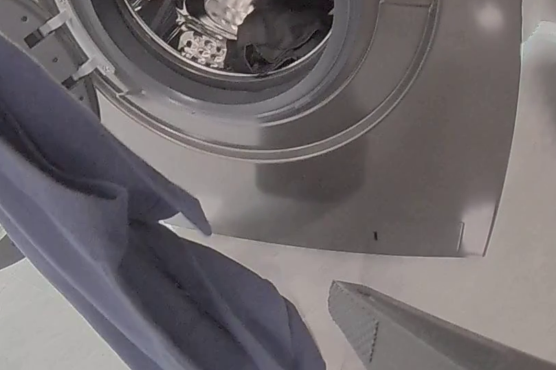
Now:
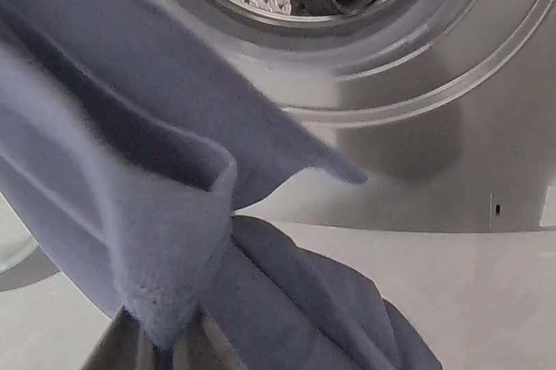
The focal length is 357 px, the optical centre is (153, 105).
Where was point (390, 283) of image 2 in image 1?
[289, 287]
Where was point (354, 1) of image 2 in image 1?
[265, 64]
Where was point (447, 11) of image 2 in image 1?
[325, 88]
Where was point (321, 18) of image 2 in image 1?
[239, 75]
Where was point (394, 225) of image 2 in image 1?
[295, 241]
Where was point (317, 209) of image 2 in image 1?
[235, 225]
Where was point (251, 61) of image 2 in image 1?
[178, 106]
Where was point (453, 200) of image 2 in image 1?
[339, 225]
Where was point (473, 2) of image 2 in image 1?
[344, 84]
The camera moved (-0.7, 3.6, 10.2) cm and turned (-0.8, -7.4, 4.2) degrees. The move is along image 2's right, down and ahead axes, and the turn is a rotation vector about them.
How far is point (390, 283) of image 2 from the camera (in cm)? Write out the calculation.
Match in image 1: (289, 287)
Lens distortion: too large to triangulate
Estimated depth: about 39.0 cm
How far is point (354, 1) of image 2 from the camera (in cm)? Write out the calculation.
Match in image 1: (265, 64)
Lens distortion: too large to triangulate
Estimated depth: about 33.5 cm
